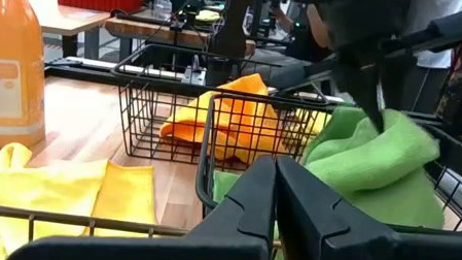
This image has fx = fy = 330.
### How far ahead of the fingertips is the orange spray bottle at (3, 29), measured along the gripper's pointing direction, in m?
About 0.30 meters.

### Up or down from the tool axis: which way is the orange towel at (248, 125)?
Shift down.

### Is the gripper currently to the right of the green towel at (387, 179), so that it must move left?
no

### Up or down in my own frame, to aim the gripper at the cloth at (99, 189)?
Move the gripper down.

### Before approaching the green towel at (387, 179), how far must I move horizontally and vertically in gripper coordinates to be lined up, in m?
Go 0.10 meters right and 0.09 meters down.

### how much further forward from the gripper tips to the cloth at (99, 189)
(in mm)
That'd be 201 millimeters.

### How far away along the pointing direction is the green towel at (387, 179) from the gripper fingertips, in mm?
The green towel at (387, 179) is 143 millimeters ahead.

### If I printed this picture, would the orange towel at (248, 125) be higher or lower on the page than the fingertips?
In the picture, the orange towel at (248, 125) appears higher than the fingertips.

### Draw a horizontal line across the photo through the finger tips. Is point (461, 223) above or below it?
In the photo, point (461, 223) is below the finger tips.

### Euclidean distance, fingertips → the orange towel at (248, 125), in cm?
Looks like 38 centimeters.

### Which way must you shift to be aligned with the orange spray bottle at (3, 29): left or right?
I'm going with left.

